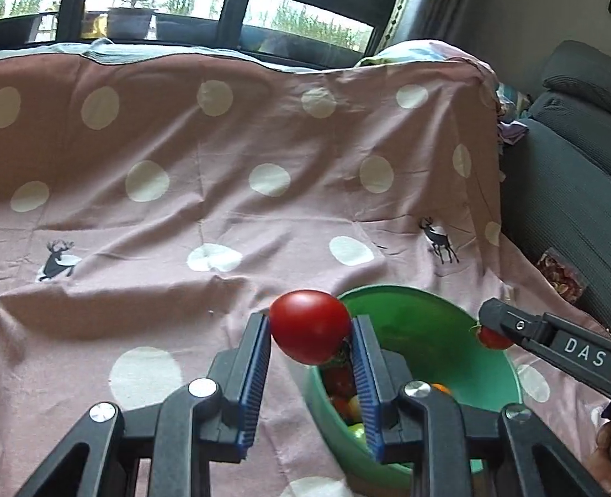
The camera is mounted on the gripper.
- Where along the depth axis is the surface at (357, 82), counting from the camera?
(1) 62 cm
(2) 121 cm
(3) 32 cm
(4) 234 cm
- (1) 62 cm
- Where along the depth axis is the surface at (470, 281), counting from the camera?
(1) 91 cm
(2) 155 cm
(3) 54 cm
(4) 32 cm
- (3) 54 cm
- Where along the depth axis is the surface at (539, 40), counting from the camera?
(1) 44 cm
(2) 170 cm
(3) 86 cm
- (3) 86 cm
- Where along the depth axis is the surface at (142, 89), counting from the camera?
(1) 46 cm
(2) 448 cm
(3) 99 cm
(4) 210 cm
- (1) 46 cm
- Where along the depth axis is the surface at (282, 225), counting from the camera?
(1) 99 cm
(2) 49 cm
- (2) 49 cm
